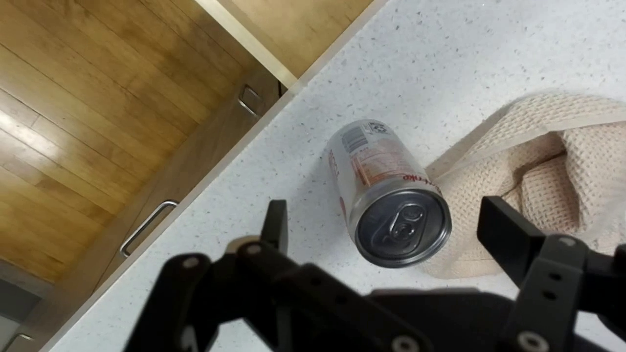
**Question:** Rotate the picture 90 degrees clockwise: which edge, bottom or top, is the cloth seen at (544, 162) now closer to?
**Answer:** bottom

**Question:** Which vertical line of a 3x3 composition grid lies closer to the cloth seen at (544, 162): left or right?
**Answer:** right

